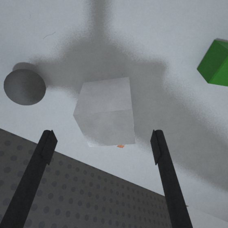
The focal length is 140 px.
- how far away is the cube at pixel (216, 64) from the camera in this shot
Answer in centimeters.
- 14.1 centimeters.
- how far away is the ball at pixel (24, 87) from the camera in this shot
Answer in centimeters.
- 15.3 centimeters.
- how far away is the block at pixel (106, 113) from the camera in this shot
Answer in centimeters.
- 14.3 centimeters.
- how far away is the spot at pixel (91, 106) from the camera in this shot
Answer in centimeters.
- 15.1 centimeters.
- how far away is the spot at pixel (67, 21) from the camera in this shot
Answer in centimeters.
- 14.1 centimeters.
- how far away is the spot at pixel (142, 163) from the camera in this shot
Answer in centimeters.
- 34.5 centimeters.
